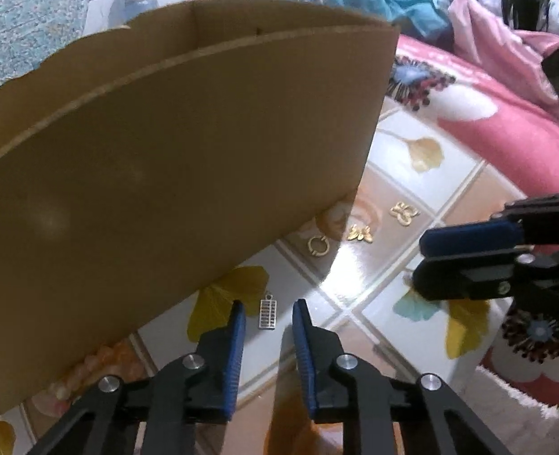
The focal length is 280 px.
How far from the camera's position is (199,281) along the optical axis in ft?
0.429

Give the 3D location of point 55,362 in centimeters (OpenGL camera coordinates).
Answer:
(-10.7, -6.3, -8.8)

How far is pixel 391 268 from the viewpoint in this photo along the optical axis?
147 mm

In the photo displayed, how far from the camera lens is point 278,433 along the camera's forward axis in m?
0.095

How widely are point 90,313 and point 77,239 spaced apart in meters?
0.043

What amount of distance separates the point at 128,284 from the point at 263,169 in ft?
0.226

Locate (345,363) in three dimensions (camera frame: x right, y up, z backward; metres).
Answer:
(0.020, -0.039, -0.072)

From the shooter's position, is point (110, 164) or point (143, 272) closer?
point (110, 164)

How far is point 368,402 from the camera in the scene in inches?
2.25

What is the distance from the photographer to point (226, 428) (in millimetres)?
95

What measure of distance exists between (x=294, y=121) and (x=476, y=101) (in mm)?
300

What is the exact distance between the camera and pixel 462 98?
9.83 inches

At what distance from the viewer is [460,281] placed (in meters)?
0.088

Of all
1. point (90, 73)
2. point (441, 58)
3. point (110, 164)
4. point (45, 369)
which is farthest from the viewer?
point (441, 58)

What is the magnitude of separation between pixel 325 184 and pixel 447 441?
131 millimetres

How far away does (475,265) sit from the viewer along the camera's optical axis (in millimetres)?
85

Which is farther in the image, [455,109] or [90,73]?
[455,109]

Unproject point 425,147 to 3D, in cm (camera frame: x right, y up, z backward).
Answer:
(12.7, 7.0, -21.0)

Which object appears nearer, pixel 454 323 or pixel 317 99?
pixel 317 99

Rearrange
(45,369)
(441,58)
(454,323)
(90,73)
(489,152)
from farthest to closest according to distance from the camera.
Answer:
1. (441,58)
2. (489,152)
3. (90,73)
4. (454,323)
5. (45,369)

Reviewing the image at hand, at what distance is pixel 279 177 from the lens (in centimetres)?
11.5

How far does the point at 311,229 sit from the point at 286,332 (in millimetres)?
63

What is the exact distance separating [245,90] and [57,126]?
5.1 centimetres
